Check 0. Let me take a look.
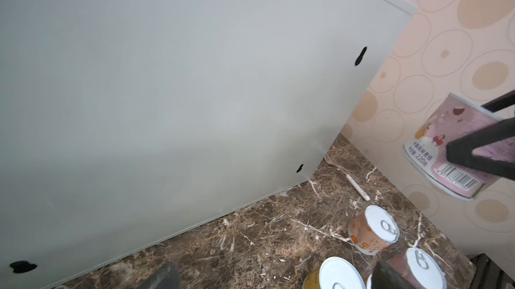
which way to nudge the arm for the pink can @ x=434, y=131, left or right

right

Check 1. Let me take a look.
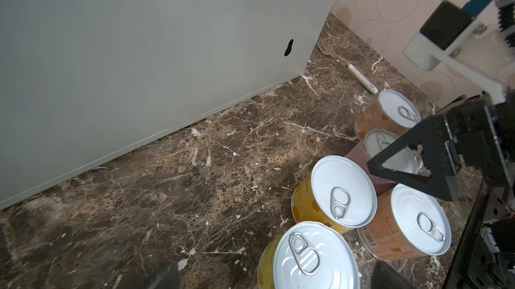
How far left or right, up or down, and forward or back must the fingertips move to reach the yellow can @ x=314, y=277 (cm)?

3.3 right / 5.9 down / 3.8 forward

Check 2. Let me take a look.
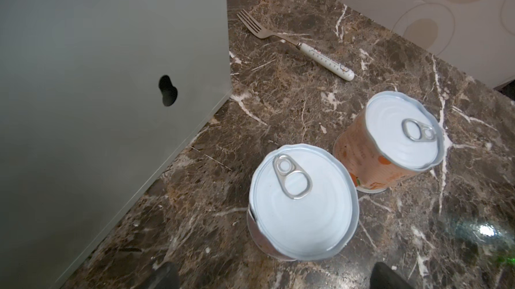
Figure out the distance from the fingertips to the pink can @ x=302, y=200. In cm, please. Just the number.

4.9

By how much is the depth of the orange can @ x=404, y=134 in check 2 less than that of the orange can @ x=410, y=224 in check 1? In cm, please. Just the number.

4.0

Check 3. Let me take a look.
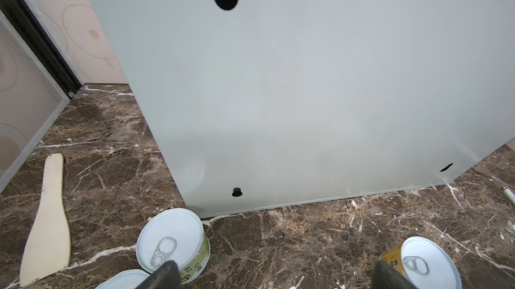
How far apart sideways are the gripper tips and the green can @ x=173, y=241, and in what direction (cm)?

11.9 left

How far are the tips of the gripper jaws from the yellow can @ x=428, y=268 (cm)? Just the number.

26.7

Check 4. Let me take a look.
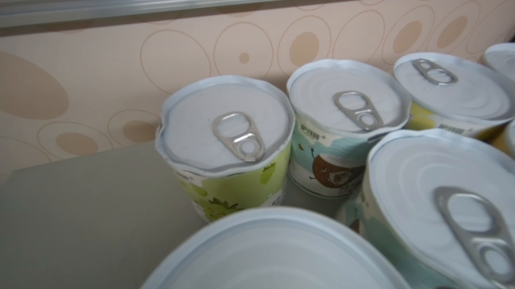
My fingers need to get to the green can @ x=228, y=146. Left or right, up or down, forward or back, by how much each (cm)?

2.1 left / 5.2 up / 2.6 forward

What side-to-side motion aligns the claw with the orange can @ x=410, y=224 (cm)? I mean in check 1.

14.6 right

